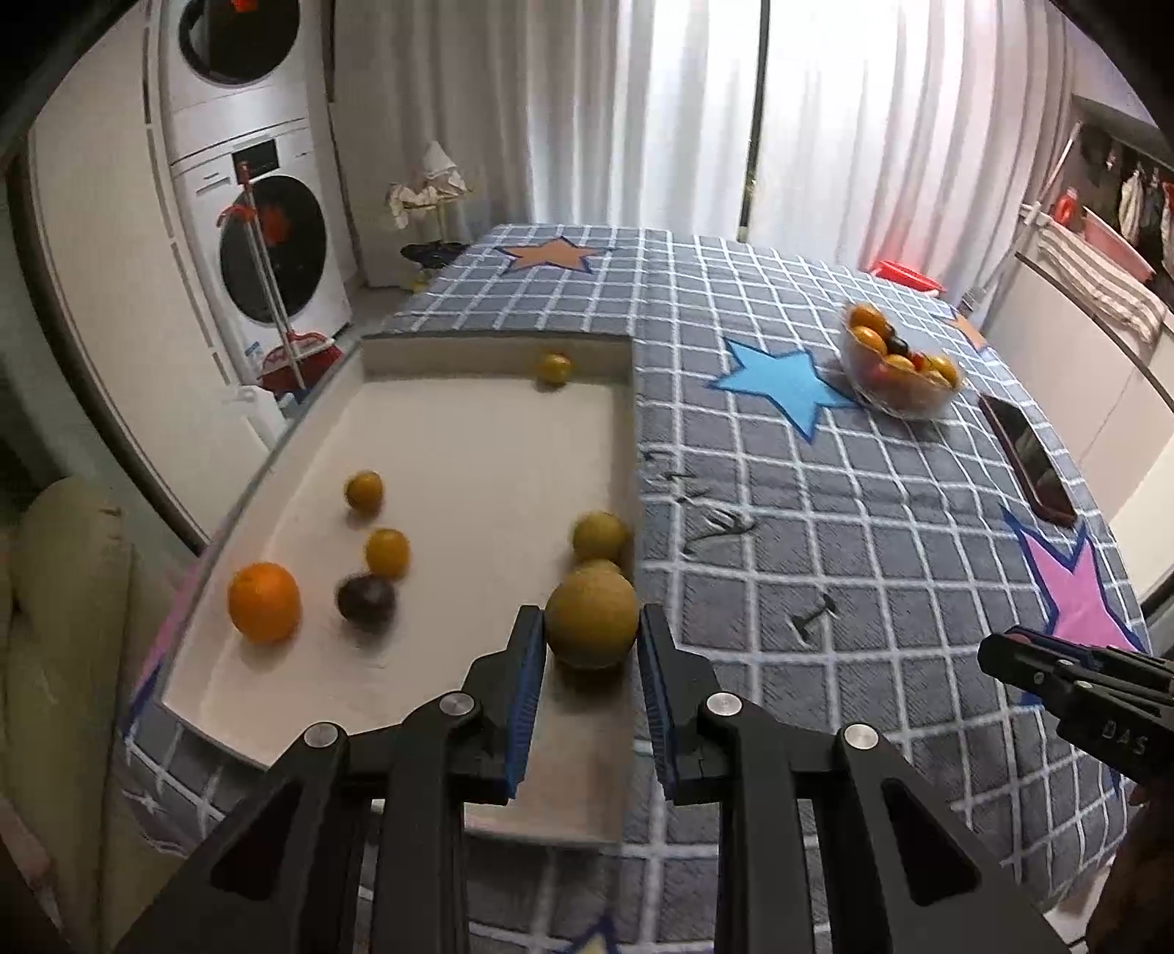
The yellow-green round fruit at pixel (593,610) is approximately 2.3 centimetres in width.
